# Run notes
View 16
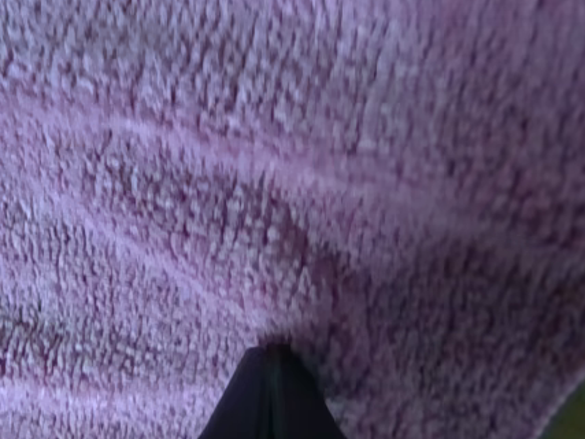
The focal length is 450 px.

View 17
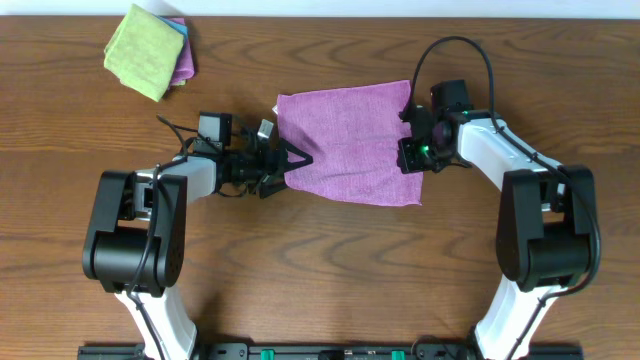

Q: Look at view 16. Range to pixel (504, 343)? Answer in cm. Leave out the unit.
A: 8.5
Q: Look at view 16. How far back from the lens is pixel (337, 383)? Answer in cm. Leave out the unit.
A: 9.3
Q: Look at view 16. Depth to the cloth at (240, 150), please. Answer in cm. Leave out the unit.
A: 8.5
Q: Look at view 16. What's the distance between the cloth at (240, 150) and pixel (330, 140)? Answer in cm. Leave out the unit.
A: 1.7
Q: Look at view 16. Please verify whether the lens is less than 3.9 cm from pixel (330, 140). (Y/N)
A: N
